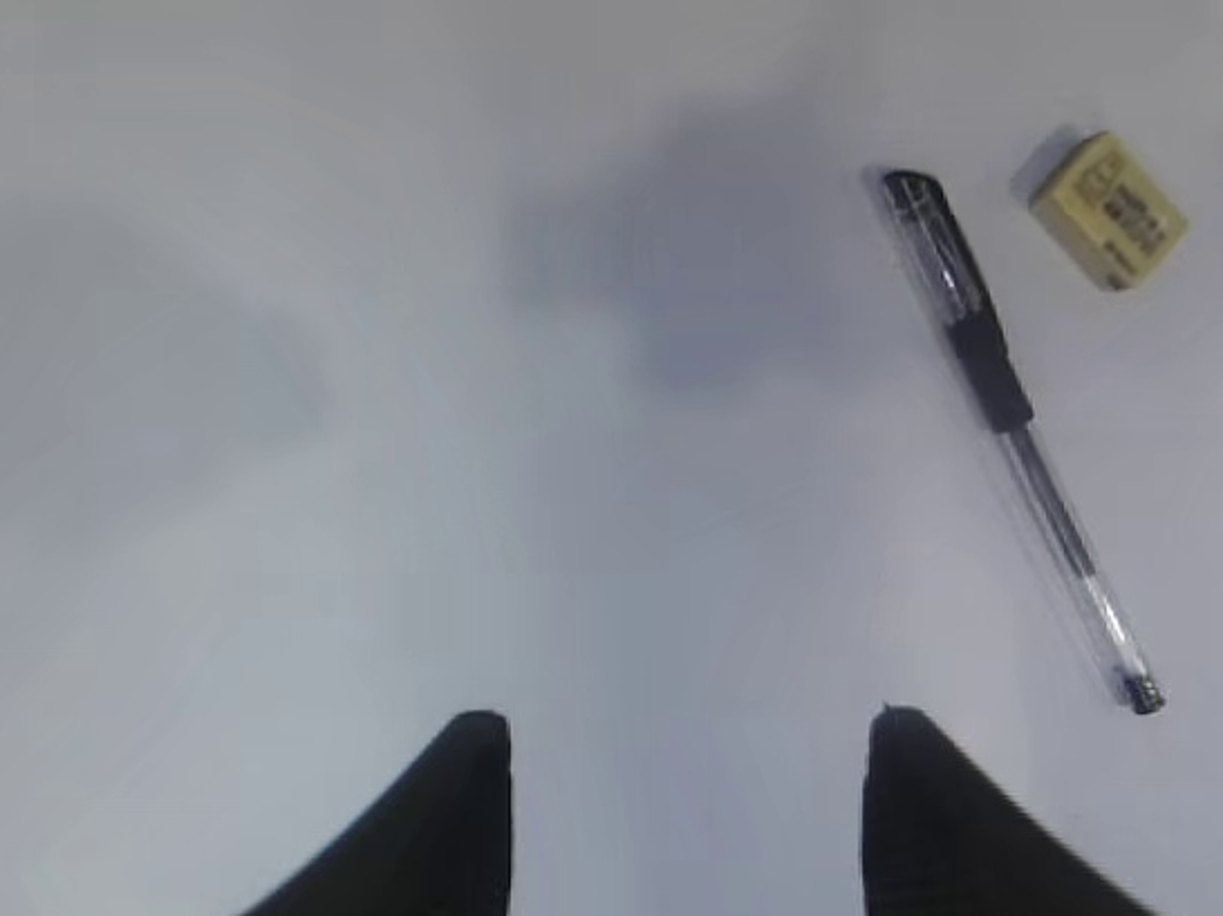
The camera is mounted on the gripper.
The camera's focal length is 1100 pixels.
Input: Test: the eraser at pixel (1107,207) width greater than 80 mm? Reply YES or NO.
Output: NO.
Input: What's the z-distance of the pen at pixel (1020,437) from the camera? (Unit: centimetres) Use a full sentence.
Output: The range from the camera to the pen at pixel (1020,437) is 27.4 cm.
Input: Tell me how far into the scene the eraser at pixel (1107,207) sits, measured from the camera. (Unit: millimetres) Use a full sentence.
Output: Along the camera's viewing axis, the eraser at pixel (1107,207) is 264 mm out.
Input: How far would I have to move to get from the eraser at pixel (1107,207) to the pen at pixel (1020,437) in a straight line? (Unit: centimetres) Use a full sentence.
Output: The estimated distance from the pen at pixel (1020,437) to the eraser at pixel (1107,207) is 5.8 cm.
